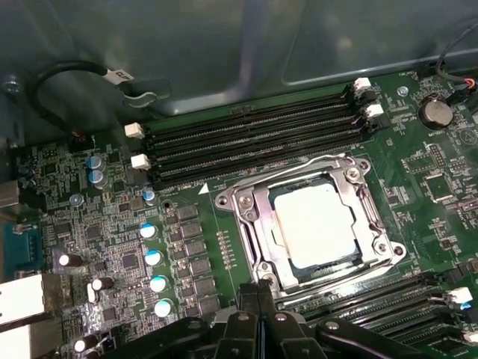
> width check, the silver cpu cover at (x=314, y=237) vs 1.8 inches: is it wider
Yes
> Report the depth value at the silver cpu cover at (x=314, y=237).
6.6 inches
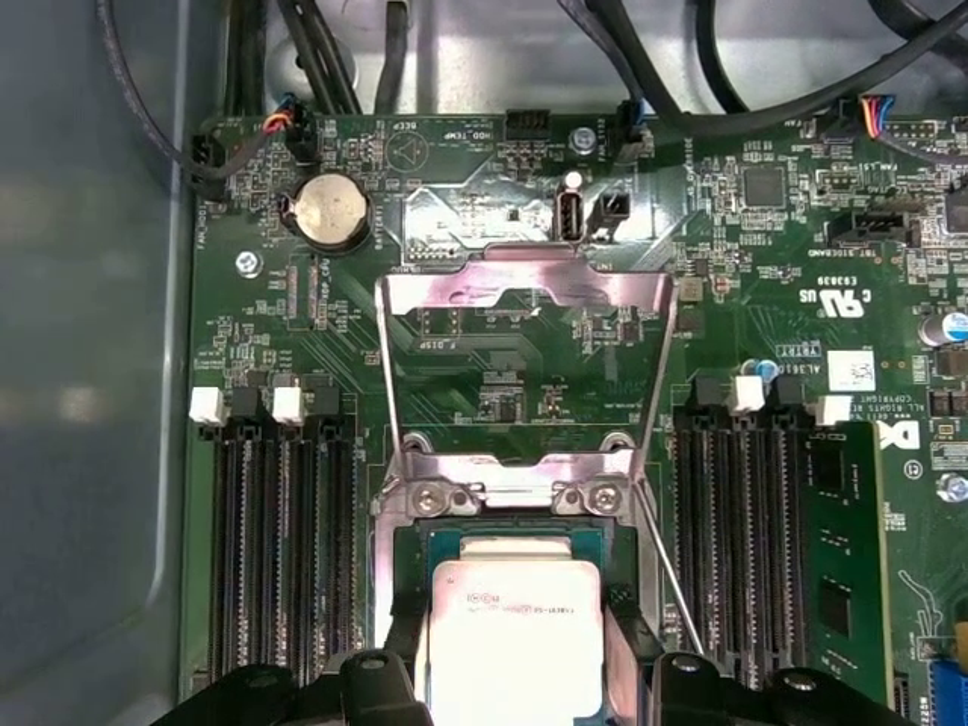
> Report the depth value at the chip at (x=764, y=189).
6.7 inches
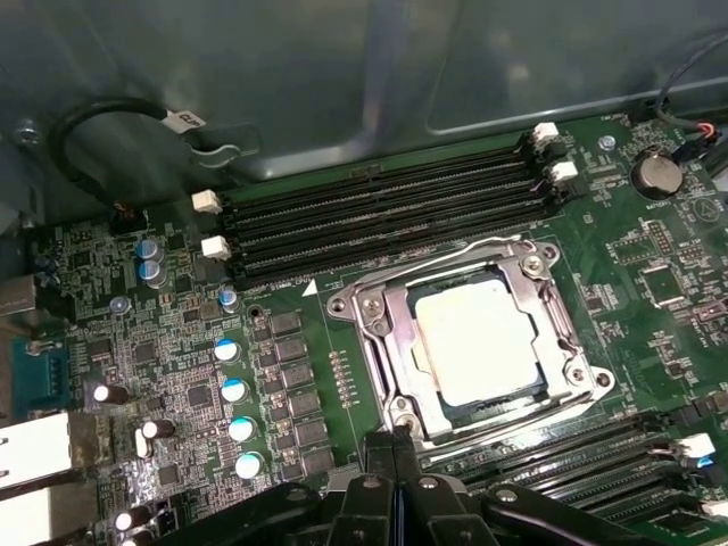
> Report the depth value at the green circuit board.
7.8 inches
